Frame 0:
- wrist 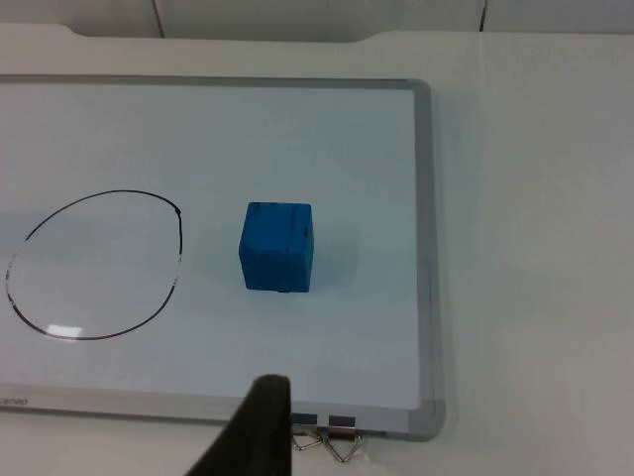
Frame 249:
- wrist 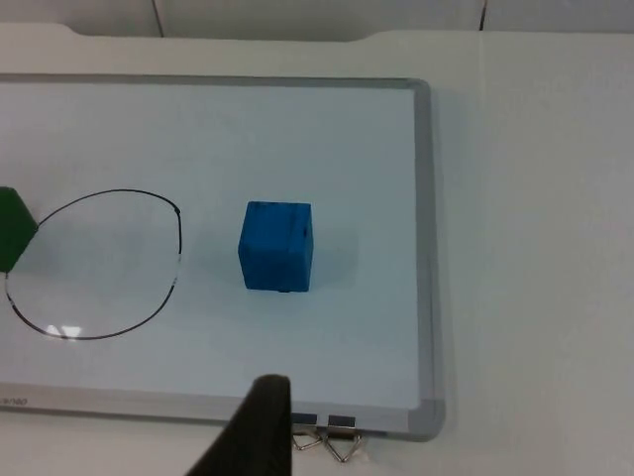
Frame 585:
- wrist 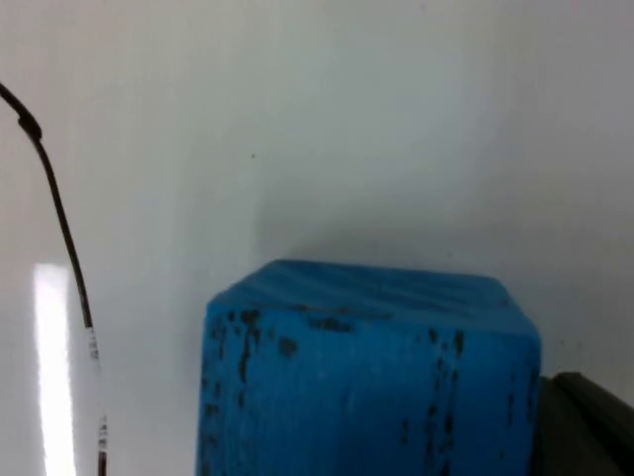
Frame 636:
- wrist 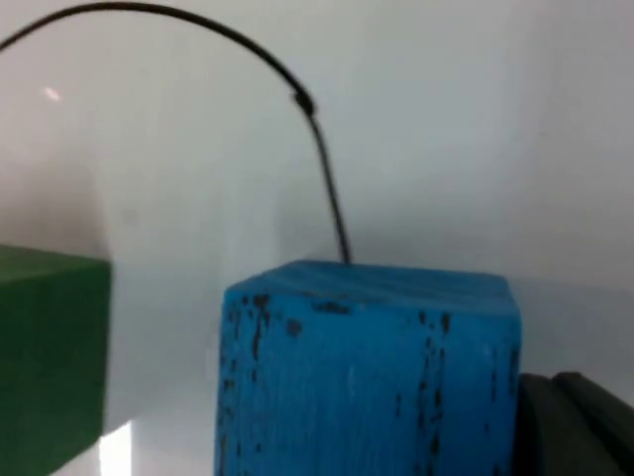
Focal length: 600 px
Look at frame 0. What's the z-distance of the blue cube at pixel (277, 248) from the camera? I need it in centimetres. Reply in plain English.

About 43.3 cm.

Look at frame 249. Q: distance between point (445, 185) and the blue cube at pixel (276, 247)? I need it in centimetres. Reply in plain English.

It's about 19.2 cm.

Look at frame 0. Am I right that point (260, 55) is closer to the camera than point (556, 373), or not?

No.

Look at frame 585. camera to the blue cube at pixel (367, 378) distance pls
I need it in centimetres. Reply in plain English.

The depth is 9.1 cm.

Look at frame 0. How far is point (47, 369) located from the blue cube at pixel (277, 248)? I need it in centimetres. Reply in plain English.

I'd say 18.7 cm.

